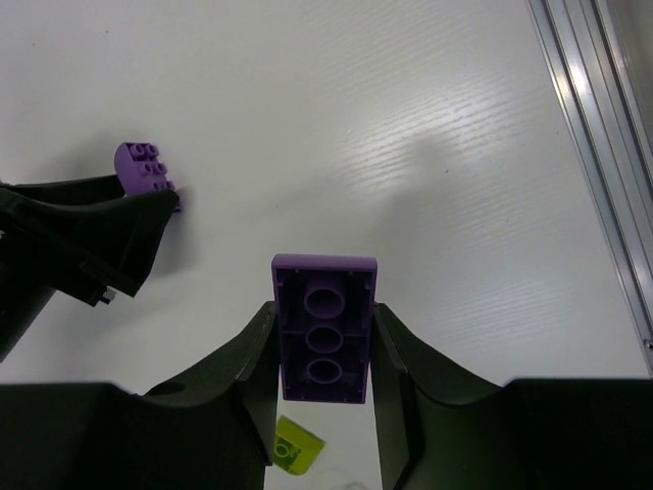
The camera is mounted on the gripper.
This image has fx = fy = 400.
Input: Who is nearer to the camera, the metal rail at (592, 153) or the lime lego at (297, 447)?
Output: The metal rail.
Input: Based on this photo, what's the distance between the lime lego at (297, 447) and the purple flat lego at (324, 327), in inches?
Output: Roughly 10.5 inches.
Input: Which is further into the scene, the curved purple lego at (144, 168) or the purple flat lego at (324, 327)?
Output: The curved purple lego.
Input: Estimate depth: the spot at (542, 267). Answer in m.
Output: Roughly 0.288 meters.
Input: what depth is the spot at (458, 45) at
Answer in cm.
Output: Roughly 26.7 centimeters.
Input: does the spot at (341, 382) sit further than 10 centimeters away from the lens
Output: Yes.
